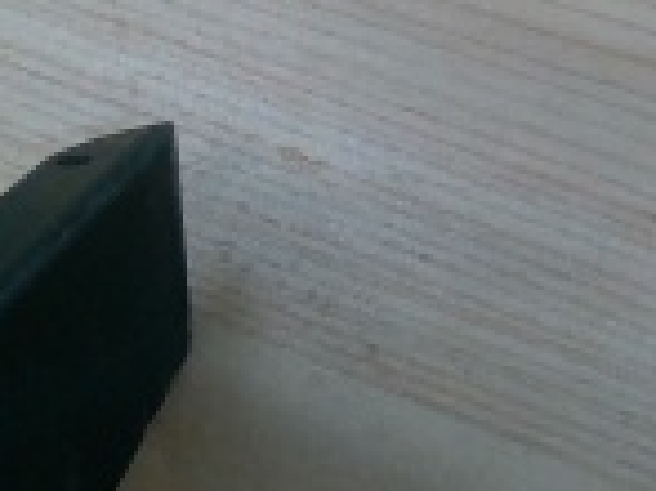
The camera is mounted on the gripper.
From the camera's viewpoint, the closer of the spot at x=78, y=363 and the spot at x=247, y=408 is the spot at x=78, y=363.
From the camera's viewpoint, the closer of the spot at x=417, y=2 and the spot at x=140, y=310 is the spot at x=140, y=310.
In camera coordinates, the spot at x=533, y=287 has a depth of 10.2 cm.
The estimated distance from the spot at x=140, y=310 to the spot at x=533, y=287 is 4.1 cm.
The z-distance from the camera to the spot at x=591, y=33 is 11.2 cm.
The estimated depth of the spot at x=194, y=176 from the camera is 11.3 cm.
